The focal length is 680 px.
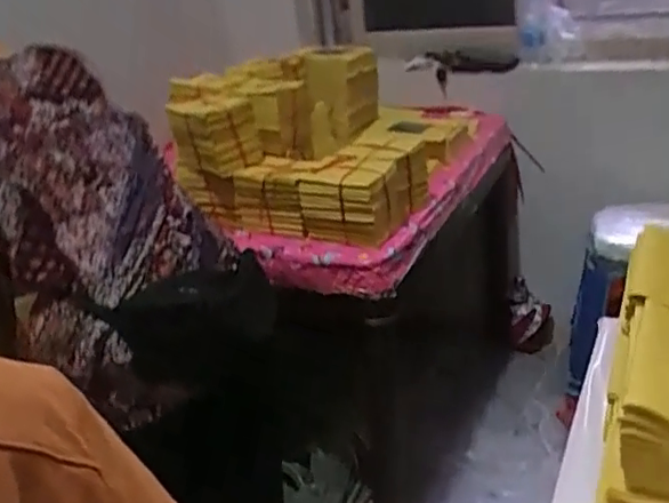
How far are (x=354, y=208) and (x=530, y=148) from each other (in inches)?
50.26

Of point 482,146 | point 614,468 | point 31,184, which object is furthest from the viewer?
point 482,146

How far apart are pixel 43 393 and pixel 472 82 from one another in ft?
7.52

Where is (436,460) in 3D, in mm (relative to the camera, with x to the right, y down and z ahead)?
(302, 616, 2017)

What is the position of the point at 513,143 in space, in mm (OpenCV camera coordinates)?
(560, -338, 2138)

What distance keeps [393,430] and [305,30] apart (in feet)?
4.61

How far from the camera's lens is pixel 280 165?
59.69 inches

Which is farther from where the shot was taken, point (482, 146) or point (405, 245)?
point (482, 146)

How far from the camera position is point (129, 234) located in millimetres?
983

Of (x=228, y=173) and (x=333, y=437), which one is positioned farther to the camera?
(x=333, y=437)

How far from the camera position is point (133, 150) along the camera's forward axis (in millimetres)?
1021

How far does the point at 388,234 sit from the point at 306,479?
2.847 feet

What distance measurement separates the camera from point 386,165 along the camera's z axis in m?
1.39

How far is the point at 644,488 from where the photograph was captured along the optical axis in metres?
0.56

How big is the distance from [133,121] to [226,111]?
17.25 inches

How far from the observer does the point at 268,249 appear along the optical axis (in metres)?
1.48

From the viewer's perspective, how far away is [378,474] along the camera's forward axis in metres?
2.04

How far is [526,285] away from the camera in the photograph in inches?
97.69

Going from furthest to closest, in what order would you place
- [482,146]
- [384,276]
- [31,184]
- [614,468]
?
1. [482,146]
2. [384,276]
3. [31,184]
4. [614,468]

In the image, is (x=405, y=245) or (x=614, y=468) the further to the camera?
(x=405, y=245)

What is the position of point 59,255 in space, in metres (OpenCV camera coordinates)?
(-0.378, 0.006, 0.939)

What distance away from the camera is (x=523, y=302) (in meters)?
2.48

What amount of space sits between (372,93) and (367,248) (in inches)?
29.24
